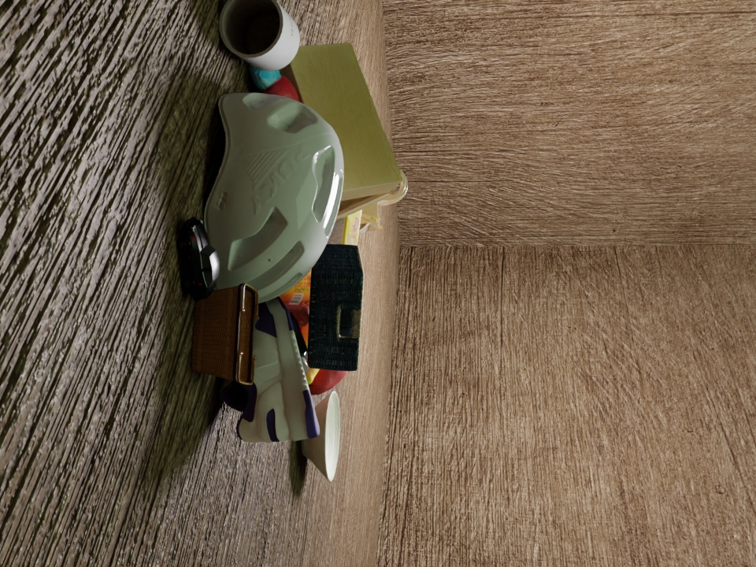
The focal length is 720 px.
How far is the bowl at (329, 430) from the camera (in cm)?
144.0
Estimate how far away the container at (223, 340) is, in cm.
83.9
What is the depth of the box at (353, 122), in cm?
116.0
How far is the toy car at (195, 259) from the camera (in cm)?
79.3
